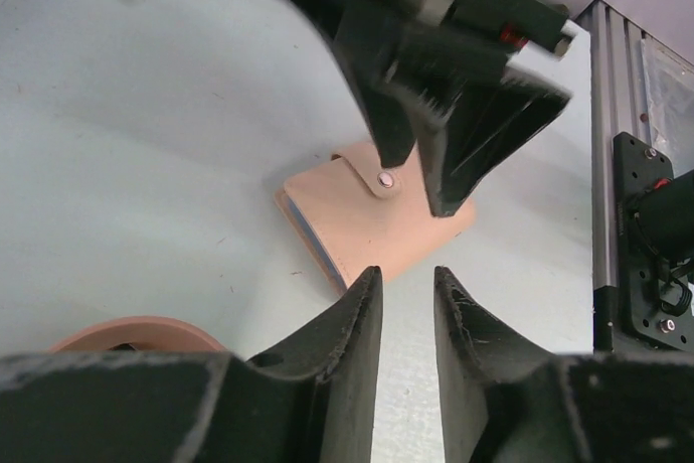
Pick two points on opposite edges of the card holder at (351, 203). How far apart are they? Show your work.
Actual size ≈ 7.6 cm
Opposite edges: (339, 150), (415, 262)
Apparent size = sqrt((415 - 339)^2 + (262 - 150)^2) = 135 px
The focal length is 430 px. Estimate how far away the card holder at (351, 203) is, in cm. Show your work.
Depth = focal length * actual size / apparent size = 430 * 7.6 / 135 = 24.2 cm
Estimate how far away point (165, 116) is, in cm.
23.3
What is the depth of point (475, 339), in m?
0.083
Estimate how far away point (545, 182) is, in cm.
34.9
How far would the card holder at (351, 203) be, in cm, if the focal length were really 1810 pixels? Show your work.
Depth = focal length * actual size / apparent size = 1810 * 7.6 / 135 = 101.9 cm
